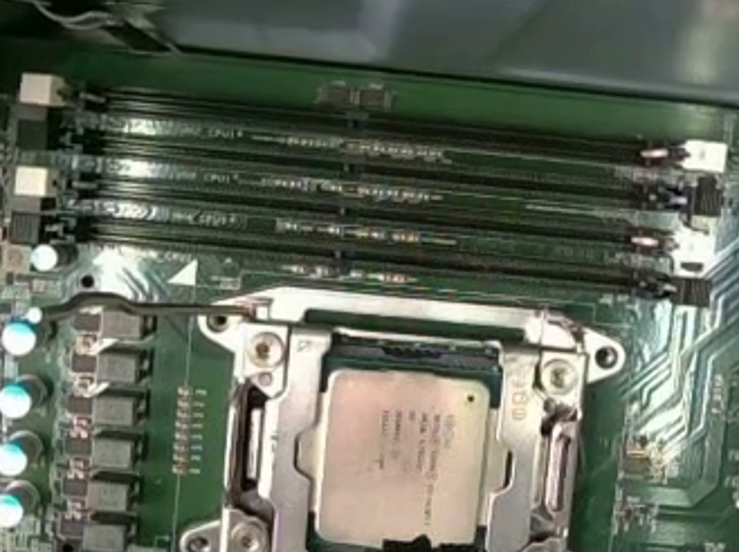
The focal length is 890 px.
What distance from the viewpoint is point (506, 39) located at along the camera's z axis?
16.5 centimetres

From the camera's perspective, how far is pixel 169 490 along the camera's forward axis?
0.719 ft

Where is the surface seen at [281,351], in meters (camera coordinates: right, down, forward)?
(-0.020, 0.017, 0.210)

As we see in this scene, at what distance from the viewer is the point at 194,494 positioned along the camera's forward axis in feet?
0.72

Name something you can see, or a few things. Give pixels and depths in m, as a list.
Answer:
- cpu (400,452): 0.210 m

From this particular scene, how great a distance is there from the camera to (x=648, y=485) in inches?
8.67

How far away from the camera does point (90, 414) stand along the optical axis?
8.52 inches

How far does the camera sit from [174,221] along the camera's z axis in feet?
0.69

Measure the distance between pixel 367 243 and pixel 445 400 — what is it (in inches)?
1.63

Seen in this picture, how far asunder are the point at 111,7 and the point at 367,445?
0.11 meters

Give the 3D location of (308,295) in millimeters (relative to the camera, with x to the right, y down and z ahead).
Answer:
(-14, 4, 213)

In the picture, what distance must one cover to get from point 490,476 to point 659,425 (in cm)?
4.4

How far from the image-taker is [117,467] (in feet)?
0.70

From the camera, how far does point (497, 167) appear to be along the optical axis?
210 mm

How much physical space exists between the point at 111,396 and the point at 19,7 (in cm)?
9.0
